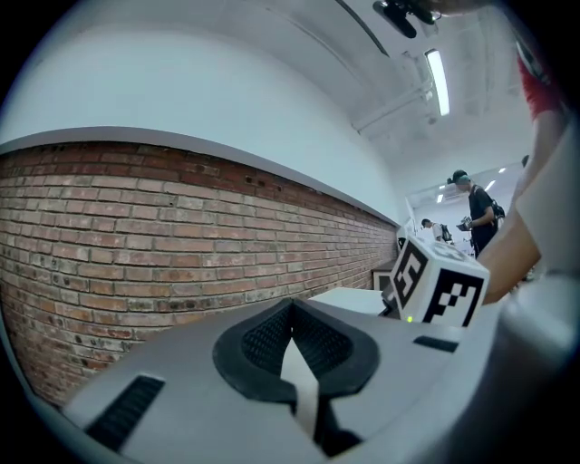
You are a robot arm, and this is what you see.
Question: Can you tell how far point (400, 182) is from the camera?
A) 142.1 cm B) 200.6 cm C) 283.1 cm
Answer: C)

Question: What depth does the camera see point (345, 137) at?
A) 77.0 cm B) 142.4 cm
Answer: B)

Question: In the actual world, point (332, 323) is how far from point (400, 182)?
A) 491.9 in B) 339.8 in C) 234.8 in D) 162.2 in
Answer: D)

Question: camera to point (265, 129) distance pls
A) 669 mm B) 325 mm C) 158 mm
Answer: A)

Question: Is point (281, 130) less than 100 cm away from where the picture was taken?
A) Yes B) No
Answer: A)

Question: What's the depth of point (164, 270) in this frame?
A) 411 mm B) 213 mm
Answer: A)

